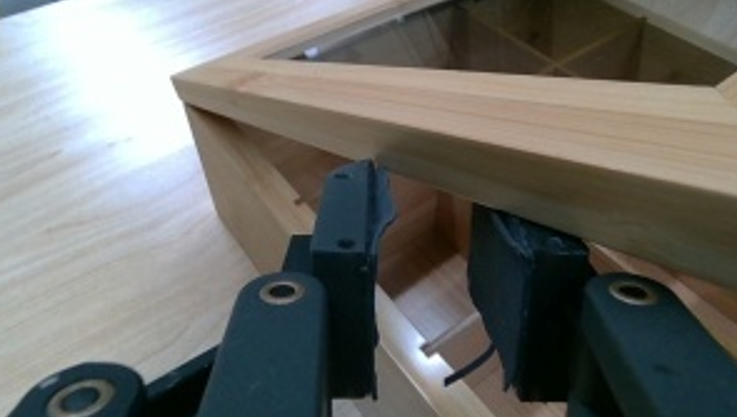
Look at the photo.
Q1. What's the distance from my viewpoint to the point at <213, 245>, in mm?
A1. Approx. 273 mm

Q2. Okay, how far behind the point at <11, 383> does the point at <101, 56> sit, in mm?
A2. Approx. 157 mm

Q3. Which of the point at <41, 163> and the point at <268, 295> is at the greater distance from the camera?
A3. The point at <41, 163>

